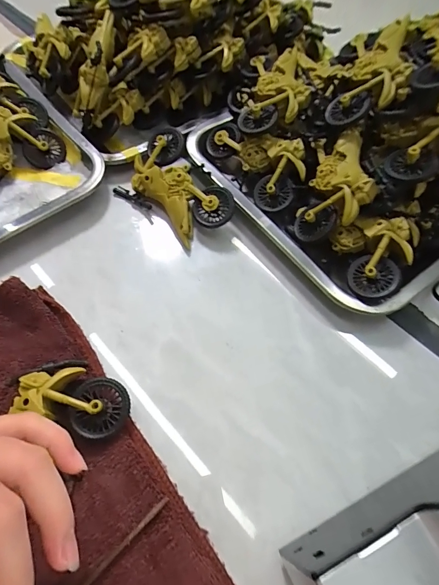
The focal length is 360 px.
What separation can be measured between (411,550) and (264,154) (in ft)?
0.988

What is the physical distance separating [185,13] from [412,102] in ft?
0.766

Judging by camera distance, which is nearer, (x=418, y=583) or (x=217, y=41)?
(x=418, y=583)

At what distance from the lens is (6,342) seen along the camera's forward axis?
0.836ft

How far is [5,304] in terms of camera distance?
0.262m

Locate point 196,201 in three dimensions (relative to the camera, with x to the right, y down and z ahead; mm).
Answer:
(-20, -81, 319)

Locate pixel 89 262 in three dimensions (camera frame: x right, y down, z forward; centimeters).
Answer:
(-11.3, -2.6, 30.9)

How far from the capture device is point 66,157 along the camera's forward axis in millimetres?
351

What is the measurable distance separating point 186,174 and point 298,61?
0.182 meters

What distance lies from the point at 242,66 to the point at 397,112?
178 mm

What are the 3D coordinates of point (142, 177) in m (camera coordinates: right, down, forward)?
(-0.071, -0.106, 0.326)

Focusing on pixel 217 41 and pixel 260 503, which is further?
pixel 217 41

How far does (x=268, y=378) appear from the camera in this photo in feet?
0.883

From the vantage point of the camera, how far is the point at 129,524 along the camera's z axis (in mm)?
205

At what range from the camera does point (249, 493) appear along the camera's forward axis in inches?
8.91

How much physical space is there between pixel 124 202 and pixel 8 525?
274mm

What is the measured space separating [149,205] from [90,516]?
0.245 metres

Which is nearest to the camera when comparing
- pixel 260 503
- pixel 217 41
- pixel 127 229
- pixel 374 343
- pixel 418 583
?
pixel 418 583

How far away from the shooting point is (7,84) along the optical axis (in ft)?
1.134

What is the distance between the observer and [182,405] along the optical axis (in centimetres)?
25.4

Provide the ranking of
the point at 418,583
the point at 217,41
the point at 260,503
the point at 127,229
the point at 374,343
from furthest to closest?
the point at 217,41, the point at 127,229, the point at 374,343, the point at 260,503, the point at 418,583

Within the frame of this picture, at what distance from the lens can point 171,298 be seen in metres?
0.295

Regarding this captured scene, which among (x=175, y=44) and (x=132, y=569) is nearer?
(x=132, y=569)
